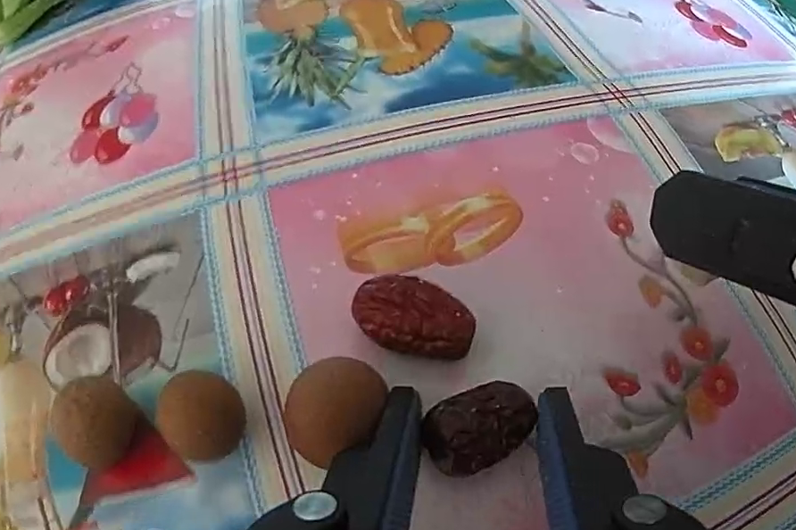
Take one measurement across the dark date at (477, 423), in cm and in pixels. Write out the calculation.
Real span ≈ 1.7 cm
Edges: (464, 391), (495, 464)
Apparent span = √((495 − 464)² + (464 − 391)²) = 79 px
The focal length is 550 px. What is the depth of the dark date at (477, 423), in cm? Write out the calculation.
Distance = focal length × real span / apparent span = 550 × 1.7 / 79 = 11.8 cm
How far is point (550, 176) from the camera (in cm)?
16.8
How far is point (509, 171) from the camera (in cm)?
16.8
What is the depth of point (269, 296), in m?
0.136
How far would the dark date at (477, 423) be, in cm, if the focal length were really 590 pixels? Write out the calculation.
Distance = focal length × real span / apparent span = 590 × 1.7 / 79 = 12.7 cm
